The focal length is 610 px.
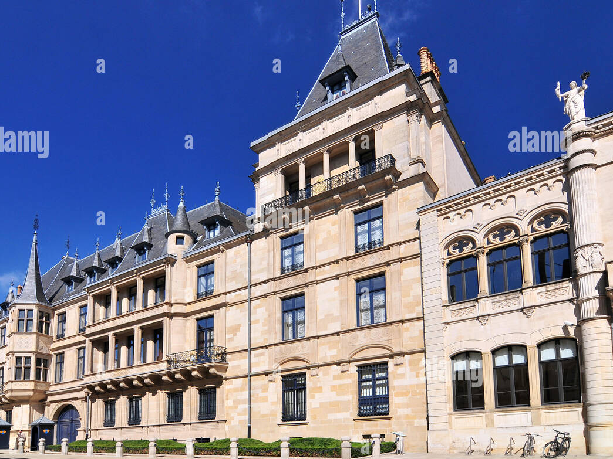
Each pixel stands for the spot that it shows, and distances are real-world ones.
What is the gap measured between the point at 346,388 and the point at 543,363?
942 cm

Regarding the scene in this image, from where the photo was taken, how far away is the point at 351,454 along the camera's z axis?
22.4 meters

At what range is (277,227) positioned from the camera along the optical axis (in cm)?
3482

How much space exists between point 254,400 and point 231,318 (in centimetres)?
526

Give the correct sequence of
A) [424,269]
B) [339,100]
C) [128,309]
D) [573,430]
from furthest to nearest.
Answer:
[128,309] > [339,100] > [424,269] > [573,430]

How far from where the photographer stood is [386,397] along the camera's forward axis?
27845 mm

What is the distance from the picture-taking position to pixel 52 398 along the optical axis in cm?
4759

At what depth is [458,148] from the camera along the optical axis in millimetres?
36588

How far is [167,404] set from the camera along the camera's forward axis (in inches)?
1477

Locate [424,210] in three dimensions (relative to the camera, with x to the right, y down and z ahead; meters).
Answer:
(5.44, -0.89, 28.42)

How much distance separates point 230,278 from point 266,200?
17.1ft

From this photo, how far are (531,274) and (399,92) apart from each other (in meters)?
12.1

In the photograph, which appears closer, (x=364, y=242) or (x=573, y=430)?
(x=573, y=430)

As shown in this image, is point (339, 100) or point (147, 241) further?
point (147, 241)

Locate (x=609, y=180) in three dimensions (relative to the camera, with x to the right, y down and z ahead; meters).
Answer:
(11.31, -1.83, 23.28)

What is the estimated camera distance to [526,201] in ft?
83.1

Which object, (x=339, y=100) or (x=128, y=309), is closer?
(x=339, y=100)

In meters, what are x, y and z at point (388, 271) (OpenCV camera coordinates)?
(3.93, 2.01, 29.32)

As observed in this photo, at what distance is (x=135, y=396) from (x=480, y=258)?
25.1 metres

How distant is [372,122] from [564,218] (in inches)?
468

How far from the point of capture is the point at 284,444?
23013mm

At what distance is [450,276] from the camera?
27.1 meters

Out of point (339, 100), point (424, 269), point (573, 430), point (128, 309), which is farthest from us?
point (128, 309)
